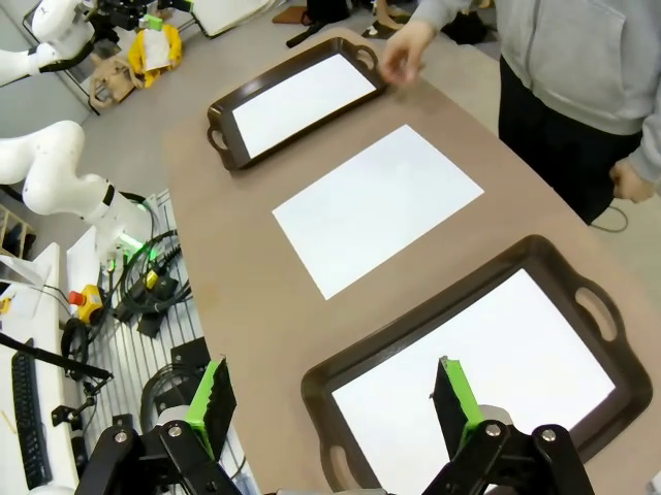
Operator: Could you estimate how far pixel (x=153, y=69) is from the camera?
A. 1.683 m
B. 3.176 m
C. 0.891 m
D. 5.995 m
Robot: B
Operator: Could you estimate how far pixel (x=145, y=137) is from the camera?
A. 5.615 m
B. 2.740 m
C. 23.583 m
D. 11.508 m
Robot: B
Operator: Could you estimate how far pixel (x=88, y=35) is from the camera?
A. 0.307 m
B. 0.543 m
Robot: B
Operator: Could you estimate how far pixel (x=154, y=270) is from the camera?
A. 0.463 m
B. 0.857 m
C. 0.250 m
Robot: B
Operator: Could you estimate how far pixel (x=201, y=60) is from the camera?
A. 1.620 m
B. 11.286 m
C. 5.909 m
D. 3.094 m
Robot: D
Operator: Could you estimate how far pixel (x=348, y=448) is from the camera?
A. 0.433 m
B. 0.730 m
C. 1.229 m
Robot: A
